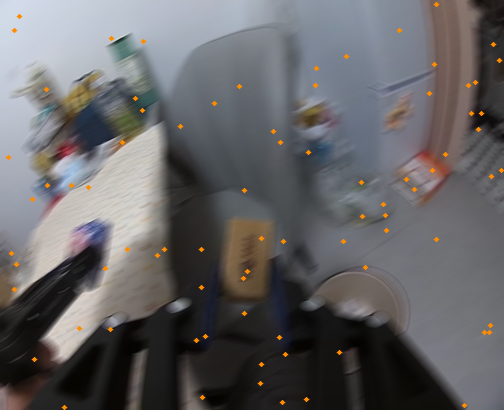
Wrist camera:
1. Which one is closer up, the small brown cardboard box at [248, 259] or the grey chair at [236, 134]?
The small brown cardboard box.
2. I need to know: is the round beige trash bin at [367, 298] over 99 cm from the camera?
No.
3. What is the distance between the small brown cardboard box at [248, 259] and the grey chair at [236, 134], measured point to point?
About 49.8 cm.
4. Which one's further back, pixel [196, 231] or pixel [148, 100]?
Pixel [148, 100].
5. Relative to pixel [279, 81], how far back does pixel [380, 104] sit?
About 34.3 cm.
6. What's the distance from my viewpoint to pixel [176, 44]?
About 74.7 cm.
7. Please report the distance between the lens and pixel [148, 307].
About 21.6 cm.
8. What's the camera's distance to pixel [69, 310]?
About 23.9 cm.
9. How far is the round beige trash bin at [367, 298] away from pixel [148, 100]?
About 112.0 cm.
